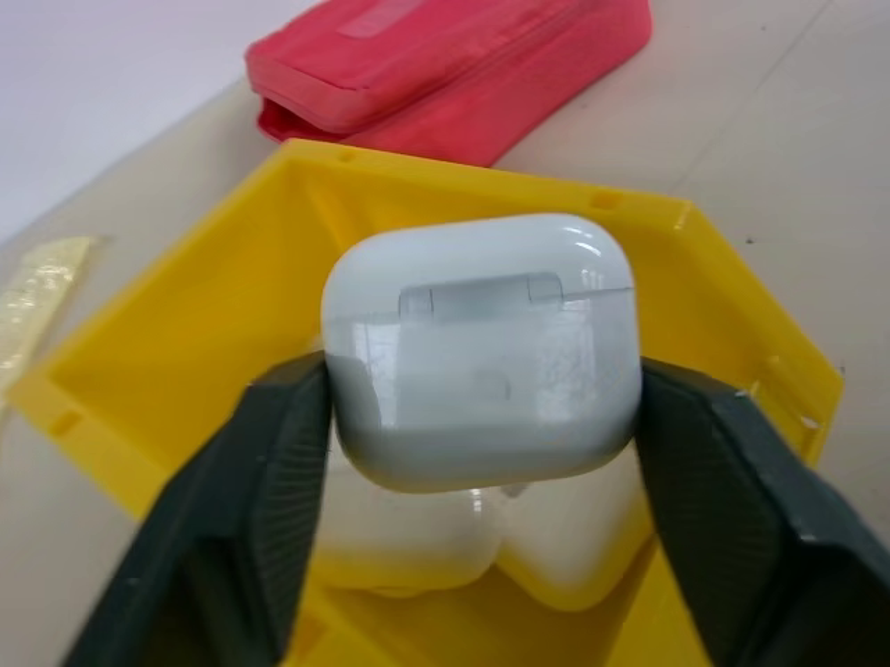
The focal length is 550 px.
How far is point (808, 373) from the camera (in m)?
0.116
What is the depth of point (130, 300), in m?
0.168
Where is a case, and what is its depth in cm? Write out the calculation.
Location: (479, 346)
Endpoints: (330, 372), (637, 335)
Size in pixels = sqrt((637 - 330)**2 + (372 - 335)**2) = 309 px
Physical size ~ 5.1 cm
Distance from the camera = focal length * physical size / size in pixels = 550 * 5.1 / 309 = 9.1 cm
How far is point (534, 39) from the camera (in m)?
0.268
